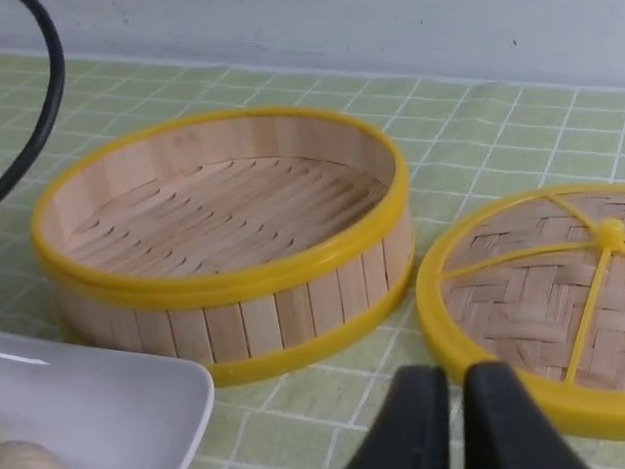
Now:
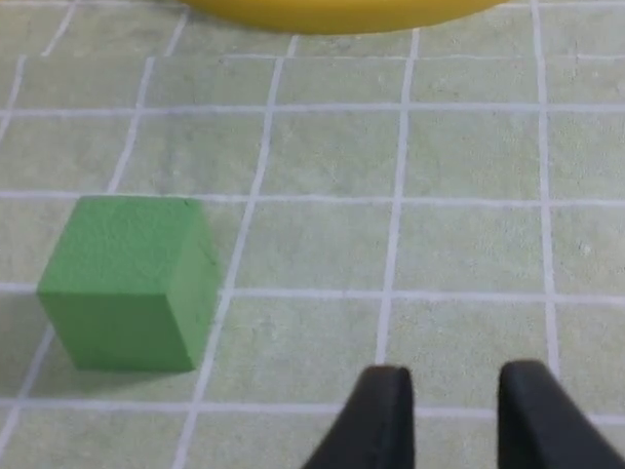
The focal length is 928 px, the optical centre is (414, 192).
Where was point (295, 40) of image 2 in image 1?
hidden
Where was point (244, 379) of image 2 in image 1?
out of view
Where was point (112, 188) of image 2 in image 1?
out of view
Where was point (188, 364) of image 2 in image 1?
out of view
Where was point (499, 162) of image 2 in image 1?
out of view
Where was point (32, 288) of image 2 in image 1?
out of view
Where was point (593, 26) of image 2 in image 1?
out of view
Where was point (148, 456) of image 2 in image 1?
out of view
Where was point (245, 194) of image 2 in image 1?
out of view
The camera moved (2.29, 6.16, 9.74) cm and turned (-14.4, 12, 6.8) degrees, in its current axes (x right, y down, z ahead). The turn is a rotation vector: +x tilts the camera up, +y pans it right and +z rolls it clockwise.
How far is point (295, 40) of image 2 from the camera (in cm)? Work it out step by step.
Same point in image 1: hidden, so can't triangulate
Estimated depth ≈ 37.9 cm
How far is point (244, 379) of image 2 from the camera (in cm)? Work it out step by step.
Same point in image 1: out of view, so can't triangulate
Estimated depth ≈ 26.0 cm
